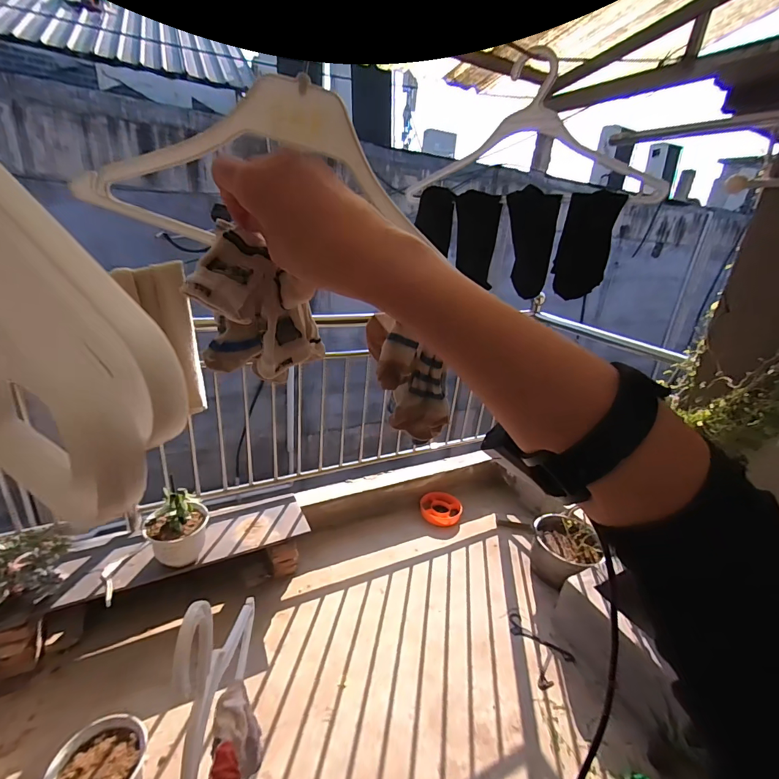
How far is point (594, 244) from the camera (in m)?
0.565
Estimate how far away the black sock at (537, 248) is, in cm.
61.2
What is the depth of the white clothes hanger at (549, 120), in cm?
59.2
